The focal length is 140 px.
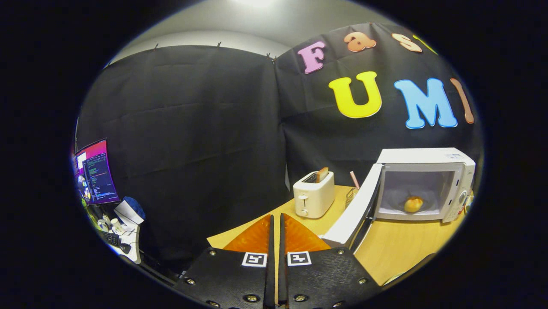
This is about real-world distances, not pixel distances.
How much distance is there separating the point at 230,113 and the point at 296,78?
592 millimetres

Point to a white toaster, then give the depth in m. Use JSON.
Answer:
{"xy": [313, 195], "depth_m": 0.461}

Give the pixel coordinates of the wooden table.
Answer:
(398, 249)

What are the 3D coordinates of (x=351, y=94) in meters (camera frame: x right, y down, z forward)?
(0.423, -0.433, 0.644)

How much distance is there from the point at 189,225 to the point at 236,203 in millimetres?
345

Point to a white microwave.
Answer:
[428, 156]

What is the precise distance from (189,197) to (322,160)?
2.783ft

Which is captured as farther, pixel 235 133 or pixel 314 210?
pixel 235 133

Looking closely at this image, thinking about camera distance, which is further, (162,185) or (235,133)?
(235,133)

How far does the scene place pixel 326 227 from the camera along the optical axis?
1.343ft

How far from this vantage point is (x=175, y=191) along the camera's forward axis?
0.585 metres

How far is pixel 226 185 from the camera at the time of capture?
77.8 centimetres

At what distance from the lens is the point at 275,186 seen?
1.009 m

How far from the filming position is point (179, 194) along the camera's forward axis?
0.597 metres

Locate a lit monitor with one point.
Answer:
(96, 171)

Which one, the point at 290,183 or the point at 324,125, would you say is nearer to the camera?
the point at 324,125

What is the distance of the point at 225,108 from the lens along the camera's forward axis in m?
0.761

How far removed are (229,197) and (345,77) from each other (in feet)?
3.604

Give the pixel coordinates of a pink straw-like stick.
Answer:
(354, 180)

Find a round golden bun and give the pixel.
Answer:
[413, 204]

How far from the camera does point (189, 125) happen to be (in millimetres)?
633

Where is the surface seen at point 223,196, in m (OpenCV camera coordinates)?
(-0.323, 0.246, 0.763)

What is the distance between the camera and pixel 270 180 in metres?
0.982
